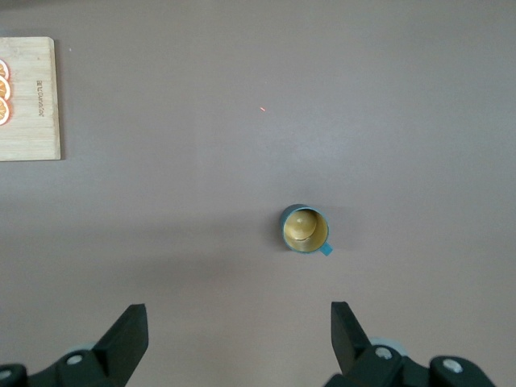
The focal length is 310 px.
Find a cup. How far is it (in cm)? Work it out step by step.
Location: (305, 229)
Opposite edges: (282, 234), (328, 227)
Apparent size = sqrt((328 - 282)^2 + (234 - 227)^2) = 47 px
True size ≈ 9.4 cm
Distance = focal length * true size / apparent size = 310 * 9.4 / 47 = 62.0 cm
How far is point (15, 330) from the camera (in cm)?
65.6
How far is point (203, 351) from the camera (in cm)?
65.4
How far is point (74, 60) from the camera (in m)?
0.62
